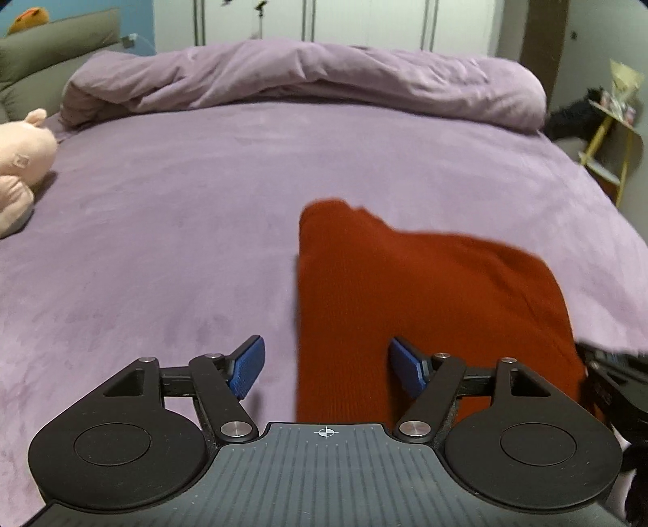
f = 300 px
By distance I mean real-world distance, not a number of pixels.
Now find how far the point at (519, 491) is from the point at (251, 63).
Answer:
896 millimeters.
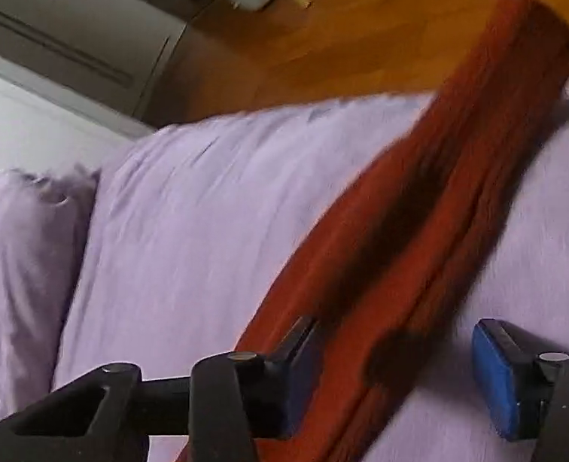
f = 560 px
Now find how far the point at (241, 60) is from the point at (462, 123).
Answer:
2215 millimeters.
